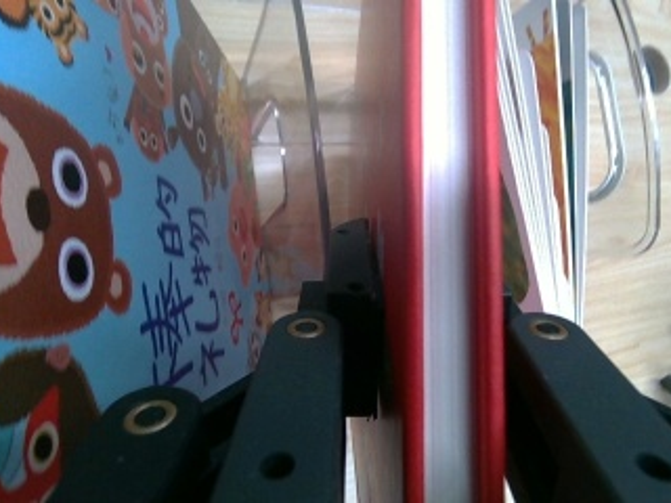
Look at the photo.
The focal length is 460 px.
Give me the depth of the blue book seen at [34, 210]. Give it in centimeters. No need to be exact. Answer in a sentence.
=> By my estimate, the blue book seen at [34, 210] is 8 cm from the camera.
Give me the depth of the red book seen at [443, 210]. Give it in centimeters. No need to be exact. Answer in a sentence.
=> By my estimate, the red book seen at [443, 210] is 6 cm from the camera.
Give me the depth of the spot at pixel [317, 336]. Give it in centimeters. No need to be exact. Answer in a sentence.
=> By my estimate, the spot at pixel [317, 336] is 7 cm from the camera.
